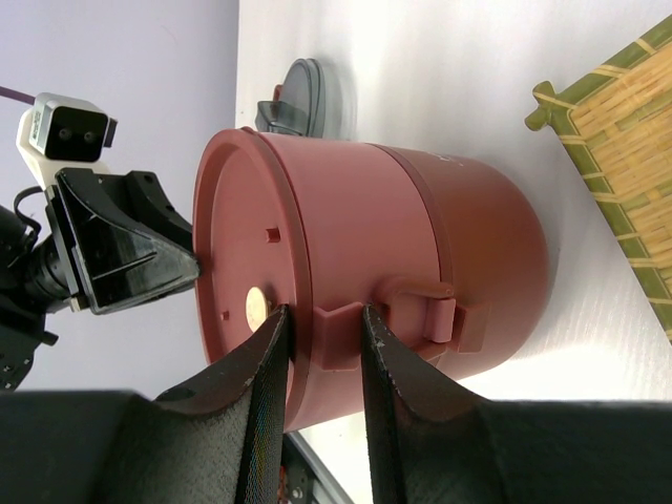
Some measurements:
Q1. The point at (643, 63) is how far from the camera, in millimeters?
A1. 178 millimeters

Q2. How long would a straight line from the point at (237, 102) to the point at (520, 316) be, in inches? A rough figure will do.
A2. 23 inches

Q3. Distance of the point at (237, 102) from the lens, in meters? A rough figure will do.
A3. 0.67 meters

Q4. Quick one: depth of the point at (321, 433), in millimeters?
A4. 480 millimeters

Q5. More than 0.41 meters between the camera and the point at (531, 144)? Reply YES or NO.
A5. NO

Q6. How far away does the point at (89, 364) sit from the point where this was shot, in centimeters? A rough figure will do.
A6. 71 centimeters

